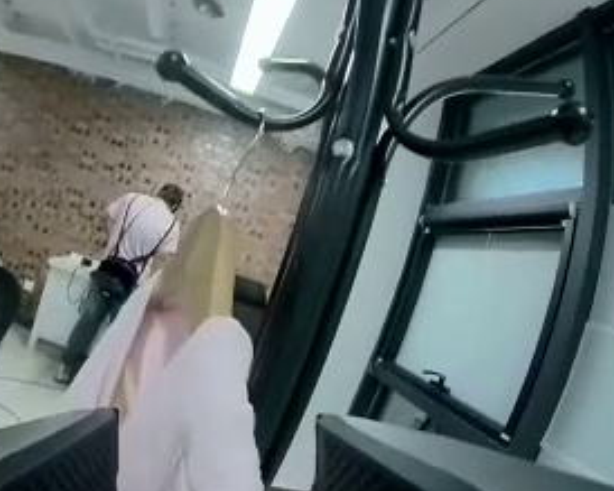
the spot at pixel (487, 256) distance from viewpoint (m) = 1.46
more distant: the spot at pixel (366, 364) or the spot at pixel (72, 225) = spot at pixel (72, 225)
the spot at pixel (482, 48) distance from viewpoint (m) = 1.60
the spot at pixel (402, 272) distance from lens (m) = 1.87
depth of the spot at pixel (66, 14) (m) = 1.84
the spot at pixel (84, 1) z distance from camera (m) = 1.73
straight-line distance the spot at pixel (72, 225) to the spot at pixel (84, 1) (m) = 1.81
